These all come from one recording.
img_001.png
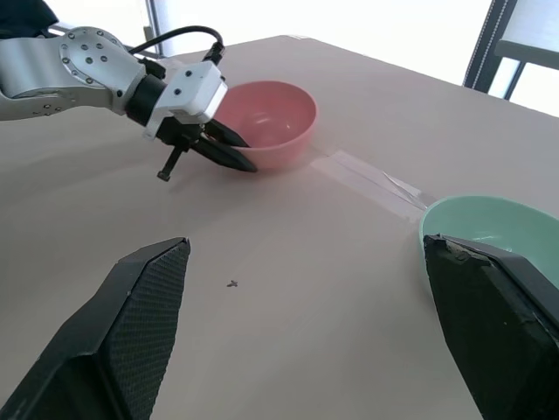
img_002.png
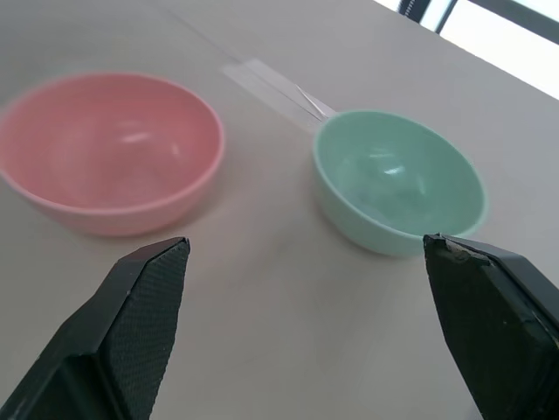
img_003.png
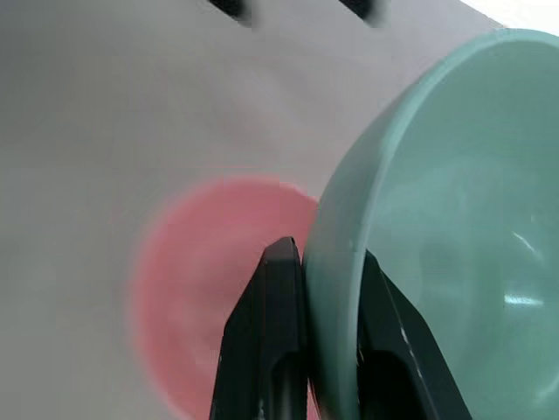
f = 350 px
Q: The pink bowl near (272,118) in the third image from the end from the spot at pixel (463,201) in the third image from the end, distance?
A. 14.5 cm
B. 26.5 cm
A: B. 26.5 cm
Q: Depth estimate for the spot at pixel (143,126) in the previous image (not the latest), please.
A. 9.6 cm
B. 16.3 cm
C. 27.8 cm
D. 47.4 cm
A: C. 27.8 cm
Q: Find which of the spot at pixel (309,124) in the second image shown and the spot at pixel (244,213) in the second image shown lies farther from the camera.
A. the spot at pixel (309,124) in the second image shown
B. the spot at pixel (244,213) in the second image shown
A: A. the spot at pixel (309,124) in the second image shown
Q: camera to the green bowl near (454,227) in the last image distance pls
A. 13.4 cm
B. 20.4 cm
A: A. 13.4 cm
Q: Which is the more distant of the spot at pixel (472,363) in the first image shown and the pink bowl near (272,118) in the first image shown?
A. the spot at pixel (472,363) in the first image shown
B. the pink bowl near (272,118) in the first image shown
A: B. the pink bowl near (272,118) in the first image shown
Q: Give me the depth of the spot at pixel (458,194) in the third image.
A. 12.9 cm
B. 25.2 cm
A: A. 12.9 cm
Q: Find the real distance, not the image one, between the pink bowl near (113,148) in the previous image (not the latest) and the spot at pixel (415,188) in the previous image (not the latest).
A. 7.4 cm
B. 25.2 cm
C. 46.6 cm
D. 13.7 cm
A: B. 25.2 cm
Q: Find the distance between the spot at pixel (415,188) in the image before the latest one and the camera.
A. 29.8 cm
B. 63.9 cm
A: A. 29.8 cm
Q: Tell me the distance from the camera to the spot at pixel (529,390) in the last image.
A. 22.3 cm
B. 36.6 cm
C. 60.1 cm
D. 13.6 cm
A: D. 13.6 cm
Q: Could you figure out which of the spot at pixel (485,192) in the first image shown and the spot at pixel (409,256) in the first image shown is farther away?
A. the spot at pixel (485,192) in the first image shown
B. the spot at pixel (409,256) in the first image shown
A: A. the spot at pixel (485,192) in the first image shown
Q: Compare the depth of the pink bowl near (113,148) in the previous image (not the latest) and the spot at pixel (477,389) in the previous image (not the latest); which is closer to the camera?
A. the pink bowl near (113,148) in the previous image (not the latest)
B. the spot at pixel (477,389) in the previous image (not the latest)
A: B. the spot at pixel (477,389) in the previous image (not the latest)
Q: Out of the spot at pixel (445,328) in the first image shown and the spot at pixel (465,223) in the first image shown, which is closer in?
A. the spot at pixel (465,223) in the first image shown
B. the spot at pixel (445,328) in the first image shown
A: B. the spot at pixel (445,328) in the first image shown
